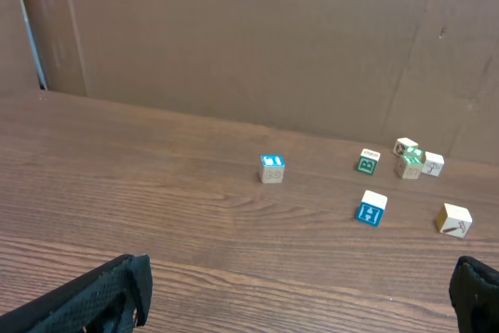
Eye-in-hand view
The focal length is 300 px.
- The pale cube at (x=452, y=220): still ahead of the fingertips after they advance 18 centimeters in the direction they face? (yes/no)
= Yes.
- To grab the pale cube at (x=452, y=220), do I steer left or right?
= right
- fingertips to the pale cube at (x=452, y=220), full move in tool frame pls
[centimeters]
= right by 21.0; down by 16.1; forward by 24.7
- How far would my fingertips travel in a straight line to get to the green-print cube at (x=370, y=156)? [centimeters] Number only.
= 43.5
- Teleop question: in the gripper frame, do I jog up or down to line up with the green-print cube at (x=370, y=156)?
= down
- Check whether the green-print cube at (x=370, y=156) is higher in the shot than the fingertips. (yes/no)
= Yes.
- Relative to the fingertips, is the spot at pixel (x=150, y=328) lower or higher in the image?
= Lower.
